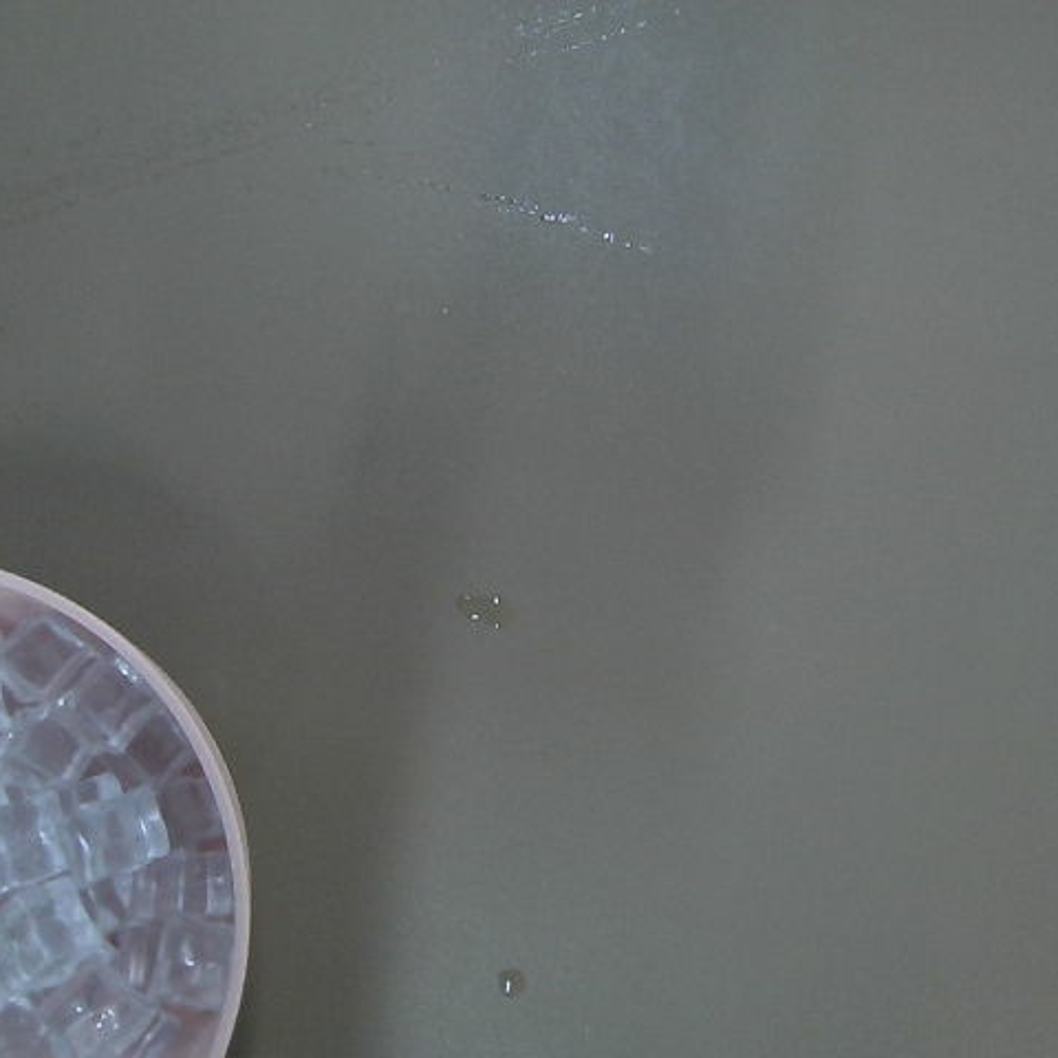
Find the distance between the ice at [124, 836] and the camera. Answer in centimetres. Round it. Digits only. 31
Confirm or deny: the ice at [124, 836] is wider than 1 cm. Yes.
